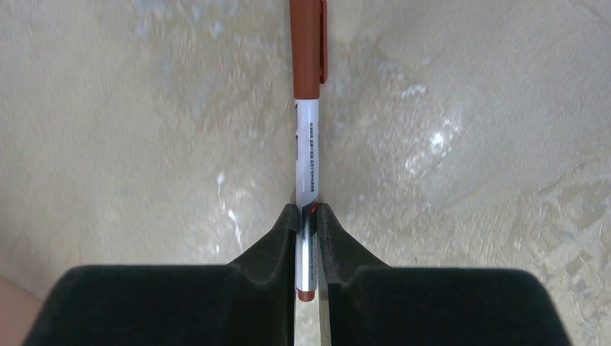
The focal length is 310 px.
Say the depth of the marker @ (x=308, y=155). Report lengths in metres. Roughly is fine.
0.14 metres.
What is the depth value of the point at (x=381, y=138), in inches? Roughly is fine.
6 inches.
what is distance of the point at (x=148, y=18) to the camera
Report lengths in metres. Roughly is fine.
0.13 metres.
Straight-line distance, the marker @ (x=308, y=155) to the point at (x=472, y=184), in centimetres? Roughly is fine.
8 centimetres.
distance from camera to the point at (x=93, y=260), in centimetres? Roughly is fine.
16 centimetres.
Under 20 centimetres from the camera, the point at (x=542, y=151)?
Yes.
